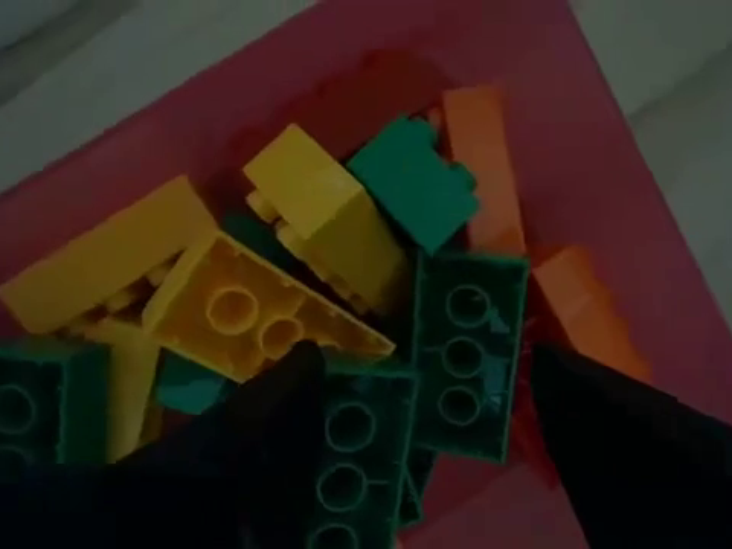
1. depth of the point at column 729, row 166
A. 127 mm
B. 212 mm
B
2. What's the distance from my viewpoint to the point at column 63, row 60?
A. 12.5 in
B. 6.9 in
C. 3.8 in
B
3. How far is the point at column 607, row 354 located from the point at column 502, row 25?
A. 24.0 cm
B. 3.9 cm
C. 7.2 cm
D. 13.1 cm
D
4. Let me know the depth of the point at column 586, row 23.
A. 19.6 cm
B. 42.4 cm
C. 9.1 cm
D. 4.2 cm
A
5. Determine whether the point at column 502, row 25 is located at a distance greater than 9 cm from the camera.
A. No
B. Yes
B
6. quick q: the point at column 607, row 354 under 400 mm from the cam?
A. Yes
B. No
A
